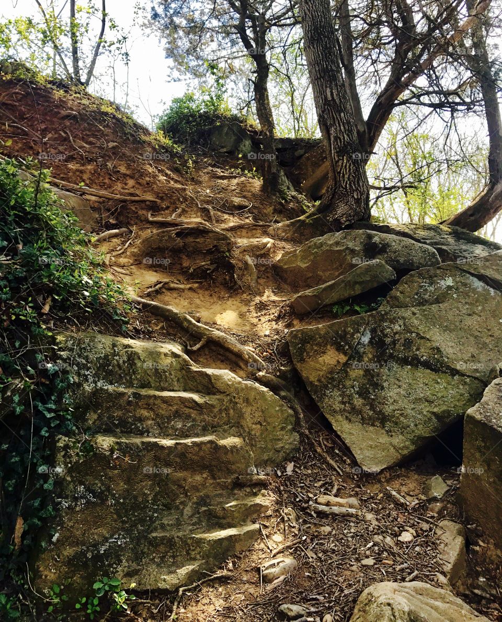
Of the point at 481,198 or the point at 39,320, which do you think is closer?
the point at 39,320

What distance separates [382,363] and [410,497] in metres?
1.45

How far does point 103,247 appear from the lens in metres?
6.71

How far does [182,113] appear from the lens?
11.4 metres

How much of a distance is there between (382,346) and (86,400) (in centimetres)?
331

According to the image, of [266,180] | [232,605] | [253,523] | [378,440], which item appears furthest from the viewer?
[266,180]

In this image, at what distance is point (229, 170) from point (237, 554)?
9142 millimetres

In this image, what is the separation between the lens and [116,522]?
3.18m

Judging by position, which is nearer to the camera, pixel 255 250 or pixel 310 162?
pixel 255 250

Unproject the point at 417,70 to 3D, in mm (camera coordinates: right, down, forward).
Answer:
(3204, -4637, 7820)

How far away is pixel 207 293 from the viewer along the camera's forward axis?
668 cm

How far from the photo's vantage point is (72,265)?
4.31 metres

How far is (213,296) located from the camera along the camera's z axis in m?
6.66

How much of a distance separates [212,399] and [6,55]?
9.21m

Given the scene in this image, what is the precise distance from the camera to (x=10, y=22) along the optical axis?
8180 mm

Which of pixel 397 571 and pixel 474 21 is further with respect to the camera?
pixel 474 21

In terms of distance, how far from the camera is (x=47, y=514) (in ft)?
9.86

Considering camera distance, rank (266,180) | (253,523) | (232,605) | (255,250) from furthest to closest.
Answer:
(266,180)
(255,250)
(253,523)
(232,605)

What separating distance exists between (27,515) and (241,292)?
14.5 ft

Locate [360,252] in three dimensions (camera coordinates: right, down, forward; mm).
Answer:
(1687, -902, 6270)

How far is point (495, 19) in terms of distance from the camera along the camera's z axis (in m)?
7.93

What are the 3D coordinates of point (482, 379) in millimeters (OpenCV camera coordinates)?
(2596, 770, 4535)

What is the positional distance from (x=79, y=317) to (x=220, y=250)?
10.7ft
